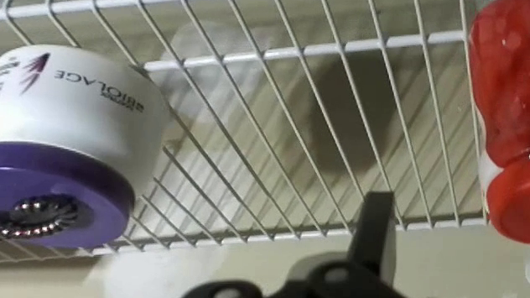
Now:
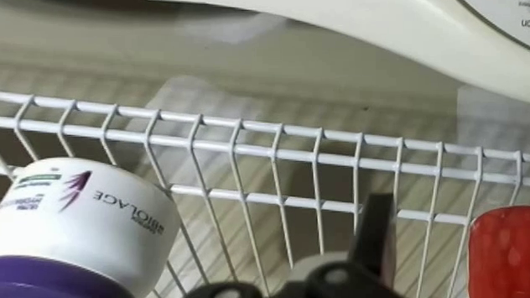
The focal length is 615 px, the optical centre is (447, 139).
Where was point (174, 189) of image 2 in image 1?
[151, 67]
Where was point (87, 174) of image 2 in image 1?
[46, 56]
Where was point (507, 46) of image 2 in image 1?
out of view
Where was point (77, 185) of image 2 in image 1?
[36, 68]
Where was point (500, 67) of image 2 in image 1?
out of view
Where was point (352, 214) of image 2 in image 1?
[342, 57]
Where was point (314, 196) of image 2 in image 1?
[293, 42]
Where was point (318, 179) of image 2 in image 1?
[287, 13]
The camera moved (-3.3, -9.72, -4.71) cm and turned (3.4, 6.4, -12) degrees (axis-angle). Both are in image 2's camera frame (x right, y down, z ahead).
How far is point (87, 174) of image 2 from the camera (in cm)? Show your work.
Same point in image 1: (46, 56)
Lens distortion: small
Without the rotation = (46, 56) rotated by (-3.4, -6.4, 12) degrees = (-29, -7)
Shift in y = -7 - 174 = -181 px
Pixels from centre = -7 - 139 = -146 px
Depth = (focal length * move down - pixels from centre * move ahead) / shift = (615 * (-9.72) - (-146) * (-4.71)) / (-181) = (-5977.8 - 687.66) / (-181) = -6665.46 / (-181) = 36.8 cm
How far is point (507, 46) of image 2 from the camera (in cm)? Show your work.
Same point in image 1: out of view, so can't triangulate
Estimated depth ~ 52.5 cm
